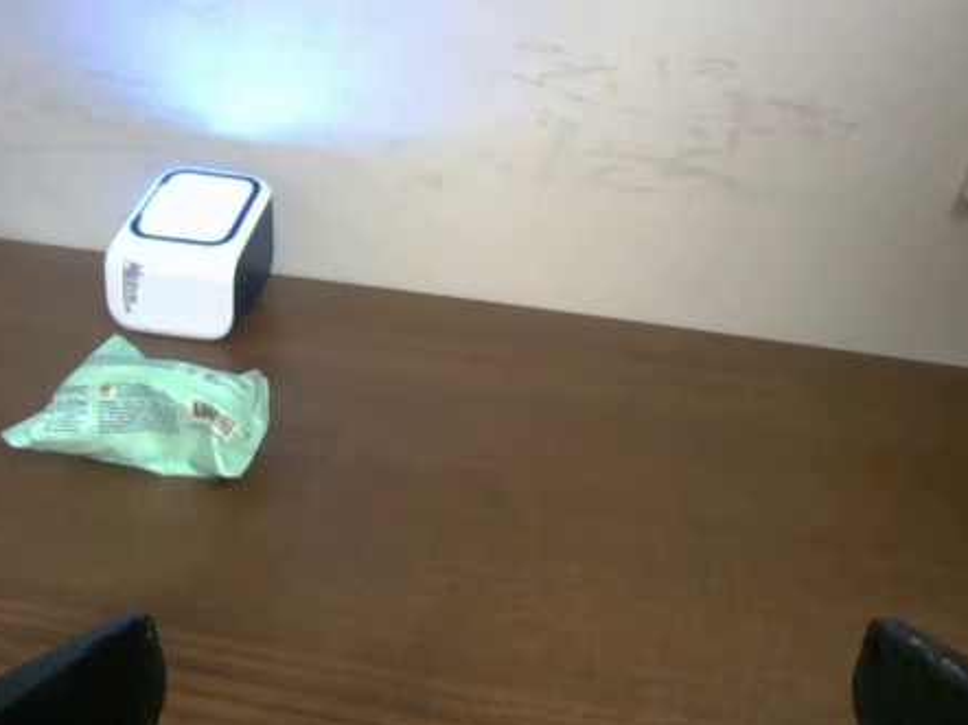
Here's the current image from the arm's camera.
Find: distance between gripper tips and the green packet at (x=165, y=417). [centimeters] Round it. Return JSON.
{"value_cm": 31}

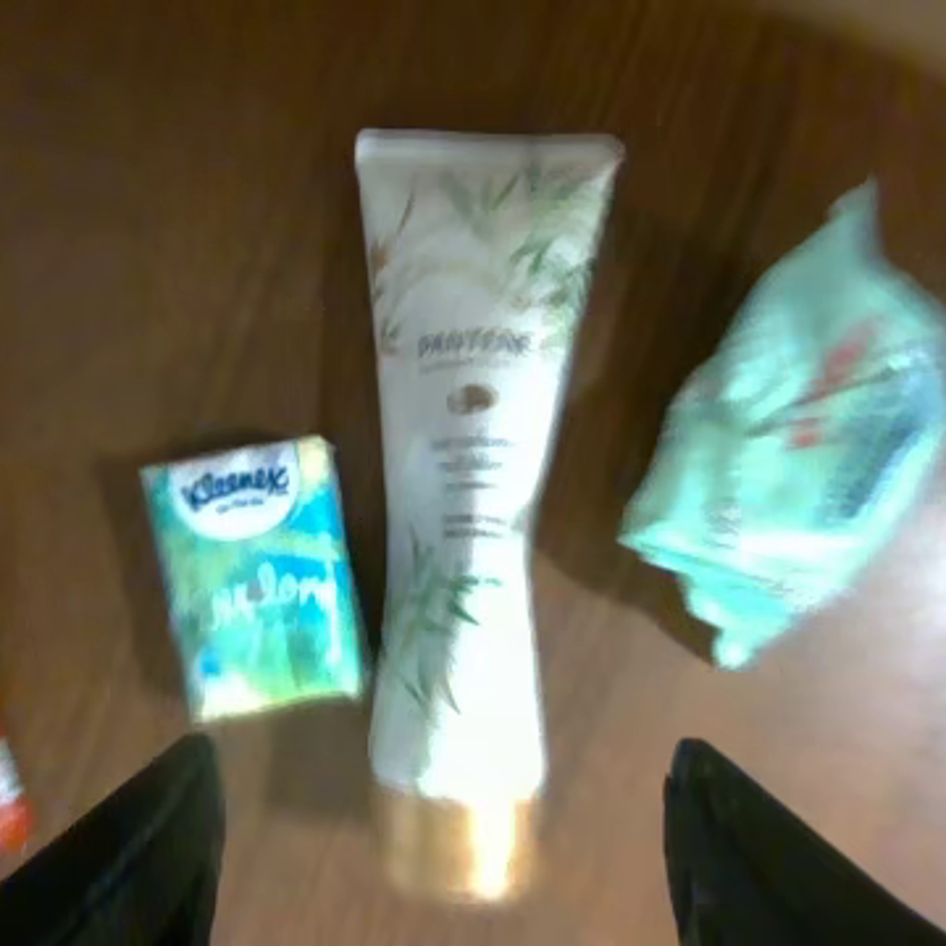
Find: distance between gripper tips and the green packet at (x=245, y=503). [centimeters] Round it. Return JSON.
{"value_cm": 14}

